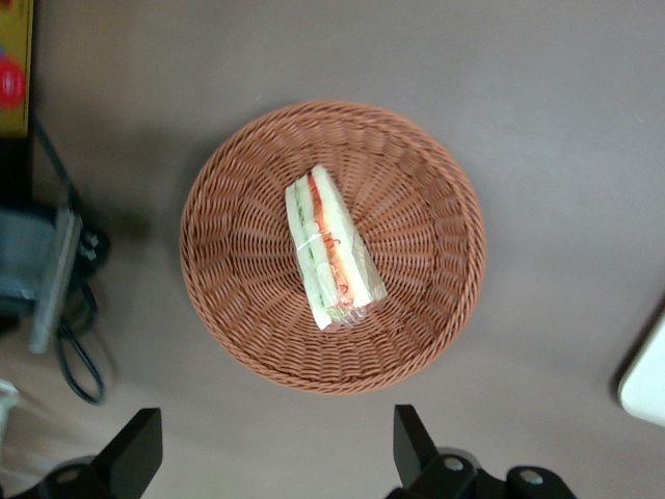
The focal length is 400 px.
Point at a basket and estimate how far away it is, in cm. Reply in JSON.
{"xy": [229, 313], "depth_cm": 42.9}
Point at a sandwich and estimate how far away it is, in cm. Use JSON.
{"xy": [333, 251], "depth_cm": 34.1}
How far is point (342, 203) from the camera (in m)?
0.38
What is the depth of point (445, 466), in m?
0.11
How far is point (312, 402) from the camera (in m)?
0.50
